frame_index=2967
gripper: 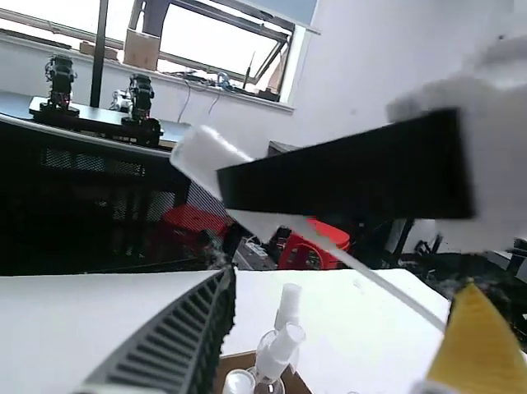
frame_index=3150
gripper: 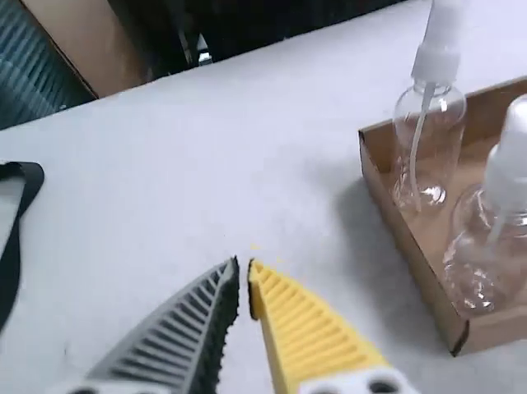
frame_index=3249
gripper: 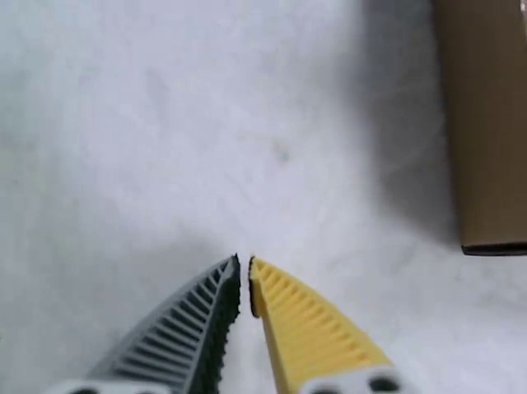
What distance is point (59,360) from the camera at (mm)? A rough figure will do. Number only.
142
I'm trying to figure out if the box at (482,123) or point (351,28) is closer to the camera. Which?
box at (482,123)
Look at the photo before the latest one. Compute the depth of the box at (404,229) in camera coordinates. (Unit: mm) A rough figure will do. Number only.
230
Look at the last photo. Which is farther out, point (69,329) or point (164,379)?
point (69,329)
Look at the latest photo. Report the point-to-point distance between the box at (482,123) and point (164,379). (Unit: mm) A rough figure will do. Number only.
133
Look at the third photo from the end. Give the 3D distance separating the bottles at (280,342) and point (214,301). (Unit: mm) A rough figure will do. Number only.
196
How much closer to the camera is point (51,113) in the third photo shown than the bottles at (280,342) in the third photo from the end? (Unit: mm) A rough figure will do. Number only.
124
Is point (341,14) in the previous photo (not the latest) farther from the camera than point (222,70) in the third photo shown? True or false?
true
